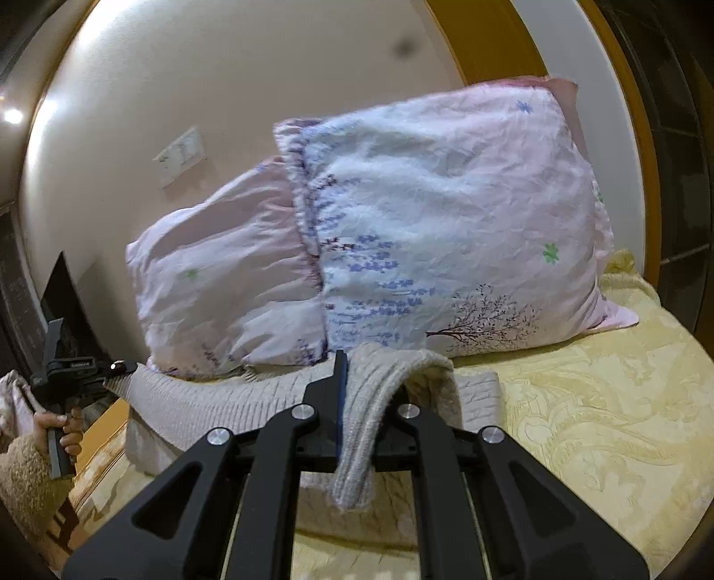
**Question:** How much farther into the scene does the surface at [267, 82] lie than the pillows at [446, 223]? In inches, please. Leave out the unit.
**Answer:** 4.7

**Question:** How much farther into the scene does the surface at [549, 195] lie than the surface at [549, 422]? In inches, please. Leave out the unit.
**Answer:** 1.9

**Question:** How much farther into the scene does the surface at [134, 197] lie than the surface at [483, 261]? In inches, please. Leave out the unit.
**Answer:** 10.5

**Question:** depth from camera for the surface at [298, 413]
In inches, please. Leave out the unit.
**Answer:** 3.1

